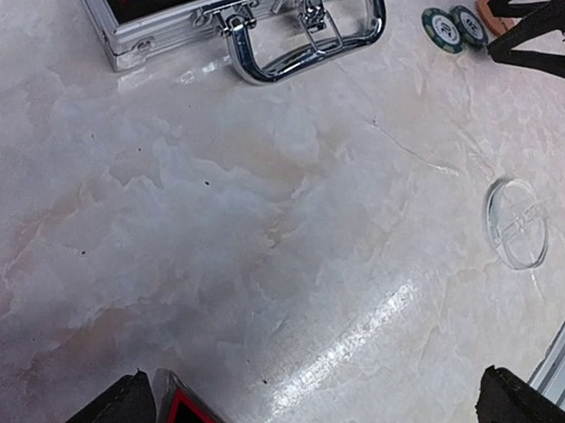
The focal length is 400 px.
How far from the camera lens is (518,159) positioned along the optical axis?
9.89 inches

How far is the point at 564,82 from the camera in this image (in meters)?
0.311

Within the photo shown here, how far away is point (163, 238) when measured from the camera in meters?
0.162

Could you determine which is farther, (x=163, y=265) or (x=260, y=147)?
(x=260, y=147)

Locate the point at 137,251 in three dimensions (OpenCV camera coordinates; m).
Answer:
(-0.060, 0.017, 0.157)

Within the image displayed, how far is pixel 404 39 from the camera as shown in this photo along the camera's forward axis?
23.6 cm

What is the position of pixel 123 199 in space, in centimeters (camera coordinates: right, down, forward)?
(-6.8, -0.5, 16.0)

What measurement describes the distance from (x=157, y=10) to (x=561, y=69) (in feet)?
0.815

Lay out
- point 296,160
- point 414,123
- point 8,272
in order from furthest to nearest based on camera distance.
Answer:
1. point 414,123
2. point 296,160
3. point 8,272

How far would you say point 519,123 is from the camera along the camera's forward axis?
261 millimetres

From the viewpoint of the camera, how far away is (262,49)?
0.197 m

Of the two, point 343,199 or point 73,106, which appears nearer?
point 73,106

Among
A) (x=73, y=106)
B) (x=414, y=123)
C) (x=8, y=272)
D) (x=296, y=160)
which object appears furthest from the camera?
(x=414, y=123)

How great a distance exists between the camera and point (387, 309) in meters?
0.189

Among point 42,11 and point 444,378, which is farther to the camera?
point 444,378

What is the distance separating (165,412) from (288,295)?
7.4 centimetres

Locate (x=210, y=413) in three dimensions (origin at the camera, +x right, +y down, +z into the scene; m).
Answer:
(-0.030, 0.082, 0.146)

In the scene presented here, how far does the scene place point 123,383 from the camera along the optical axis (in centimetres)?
8.8

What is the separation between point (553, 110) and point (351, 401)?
0.299 metres

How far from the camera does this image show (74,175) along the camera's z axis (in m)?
0.154

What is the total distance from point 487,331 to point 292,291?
5.02 inches

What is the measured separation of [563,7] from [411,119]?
0.124m

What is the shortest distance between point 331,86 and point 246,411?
16.8 cm
